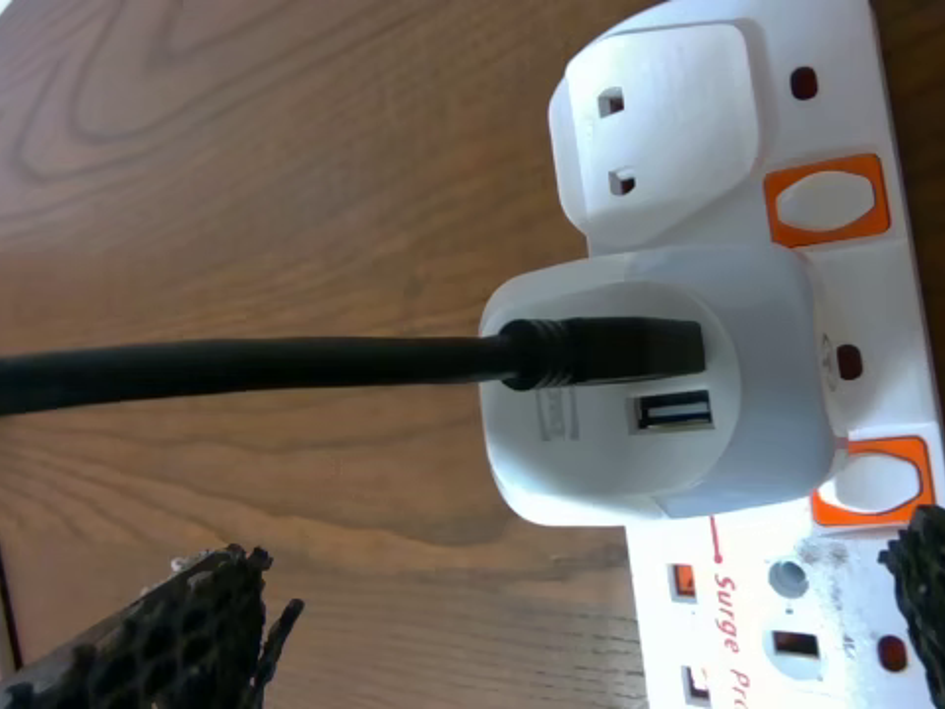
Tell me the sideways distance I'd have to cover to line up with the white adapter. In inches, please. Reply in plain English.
The lateral shift required before the jaws line up with the white adapter is 0.6 inches to the right.
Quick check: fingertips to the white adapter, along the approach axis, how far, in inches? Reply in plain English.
The white adapter lies ahead of the gripper tips, along the gripper axis, by 0.9 inches.
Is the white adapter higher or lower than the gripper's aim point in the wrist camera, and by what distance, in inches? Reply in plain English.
In the end effector's frame, the white adapter's up/down displacement from the approach line is 0.6 inches up.
